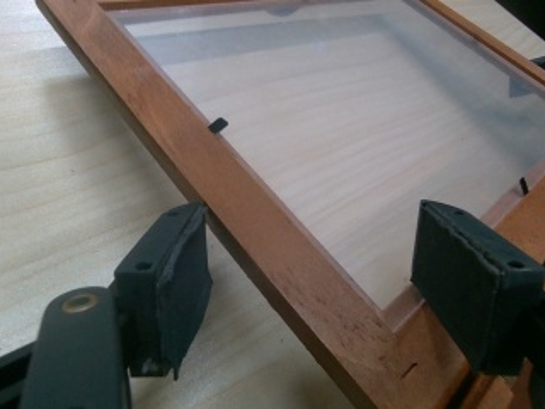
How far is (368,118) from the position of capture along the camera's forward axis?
0.22 meters

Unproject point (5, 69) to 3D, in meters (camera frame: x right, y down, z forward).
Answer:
(-0.109, -0.055, 0.151)

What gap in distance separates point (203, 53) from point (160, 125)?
110 mm

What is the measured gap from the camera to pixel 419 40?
309mm

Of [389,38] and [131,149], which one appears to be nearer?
[131,149]

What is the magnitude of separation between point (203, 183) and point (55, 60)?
11.7 cm

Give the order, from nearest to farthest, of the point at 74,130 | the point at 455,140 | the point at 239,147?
the point at 74,130 → the point at 239,147 → the point at 455,140

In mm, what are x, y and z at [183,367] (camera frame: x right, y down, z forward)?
(-28, 50, 114)

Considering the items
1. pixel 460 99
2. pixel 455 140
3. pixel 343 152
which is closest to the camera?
pixel 343 152

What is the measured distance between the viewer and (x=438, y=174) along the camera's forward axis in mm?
213

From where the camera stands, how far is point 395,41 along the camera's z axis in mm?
292

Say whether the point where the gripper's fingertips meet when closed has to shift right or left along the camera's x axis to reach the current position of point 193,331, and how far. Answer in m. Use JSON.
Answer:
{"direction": "left", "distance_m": 0.029}

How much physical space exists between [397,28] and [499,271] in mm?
300

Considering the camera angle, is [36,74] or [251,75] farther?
[251,75]

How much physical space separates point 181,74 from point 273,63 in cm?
5.9

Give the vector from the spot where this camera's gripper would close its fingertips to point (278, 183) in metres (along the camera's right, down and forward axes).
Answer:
(-0.008, -0.017, 0.054)

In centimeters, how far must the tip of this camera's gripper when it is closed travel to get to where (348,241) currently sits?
5.5

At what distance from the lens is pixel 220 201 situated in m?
0.09

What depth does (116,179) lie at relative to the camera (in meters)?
0.14

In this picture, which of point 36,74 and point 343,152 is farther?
point 343,152

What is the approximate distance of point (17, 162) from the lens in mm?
131

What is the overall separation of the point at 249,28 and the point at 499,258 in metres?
0.21

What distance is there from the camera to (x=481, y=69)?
31.6cm

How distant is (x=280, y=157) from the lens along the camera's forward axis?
0.18 metres

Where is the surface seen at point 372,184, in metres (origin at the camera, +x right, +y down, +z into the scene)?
(0.051, -0.010, 0.189)

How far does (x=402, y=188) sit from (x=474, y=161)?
0.237ft

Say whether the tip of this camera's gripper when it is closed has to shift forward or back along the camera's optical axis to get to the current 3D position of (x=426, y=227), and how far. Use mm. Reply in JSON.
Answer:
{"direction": "back", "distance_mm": 23}
